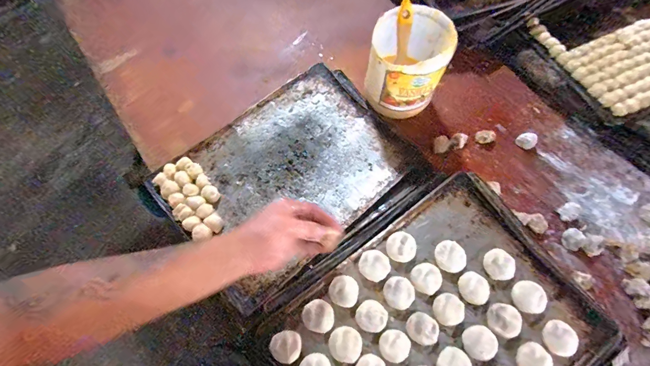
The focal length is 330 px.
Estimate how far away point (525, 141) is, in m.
0.676
